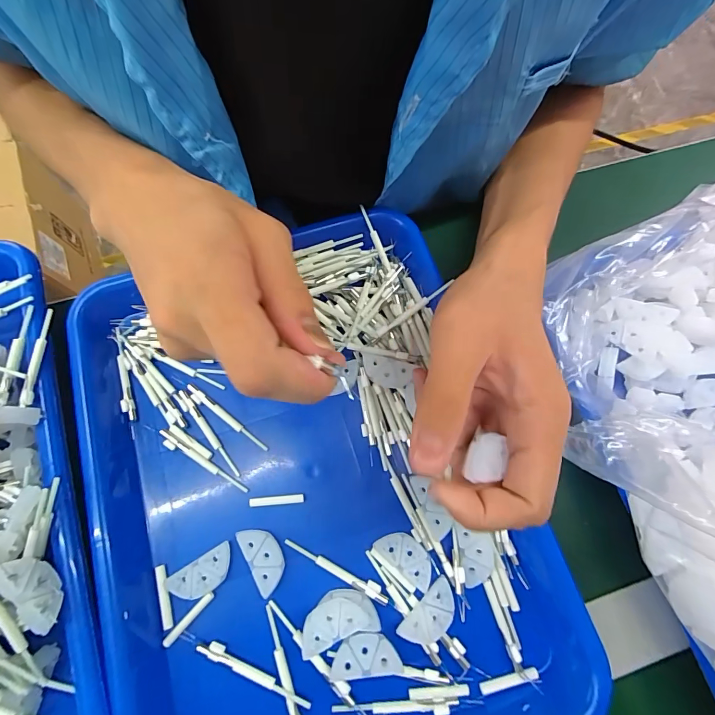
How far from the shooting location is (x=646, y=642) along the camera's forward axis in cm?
23.2

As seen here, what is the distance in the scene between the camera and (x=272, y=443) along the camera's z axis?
0.826 ft

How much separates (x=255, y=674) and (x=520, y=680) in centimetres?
14.8

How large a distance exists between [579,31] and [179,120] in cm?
19.6

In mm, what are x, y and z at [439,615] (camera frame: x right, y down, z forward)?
(47, 148, 216)

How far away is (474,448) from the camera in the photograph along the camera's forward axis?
0.160 m

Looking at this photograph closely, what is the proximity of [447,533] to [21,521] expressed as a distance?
232mm

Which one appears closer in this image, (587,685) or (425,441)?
(425,441)

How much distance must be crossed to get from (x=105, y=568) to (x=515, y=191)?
0.327 metres

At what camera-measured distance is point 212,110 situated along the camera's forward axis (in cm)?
18.2

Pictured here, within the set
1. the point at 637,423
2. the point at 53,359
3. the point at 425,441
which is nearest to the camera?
the point at 425,441

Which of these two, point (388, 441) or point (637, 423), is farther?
point (388, 441)

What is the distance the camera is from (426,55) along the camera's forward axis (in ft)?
0.536

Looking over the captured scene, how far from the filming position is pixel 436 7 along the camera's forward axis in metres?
0.150

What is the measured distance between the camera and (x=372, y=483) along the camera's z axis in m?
0.246

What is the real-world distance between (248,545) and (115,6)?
10.28 inches

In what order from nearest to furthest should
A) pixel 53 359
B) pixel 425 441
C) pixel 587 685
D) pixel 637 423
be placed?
pixel 425 441 → pixel 637 423 → pixel 587 685 → pixel 53 359

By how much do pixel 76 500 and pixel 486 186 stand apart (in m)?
0.335

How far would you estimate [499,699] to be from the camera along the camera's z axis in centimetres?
20.9

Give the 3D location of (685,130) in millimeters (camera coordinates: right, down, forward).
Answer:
(1036, -717, 1193)

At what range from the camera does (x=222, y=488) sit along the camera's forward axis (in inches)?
9.55

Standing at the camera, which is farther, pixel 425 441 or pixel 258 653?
pixel 258 653

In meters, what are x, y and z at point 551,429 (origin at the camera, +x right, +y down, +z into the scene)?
(0.080, 0.029, 0.155)
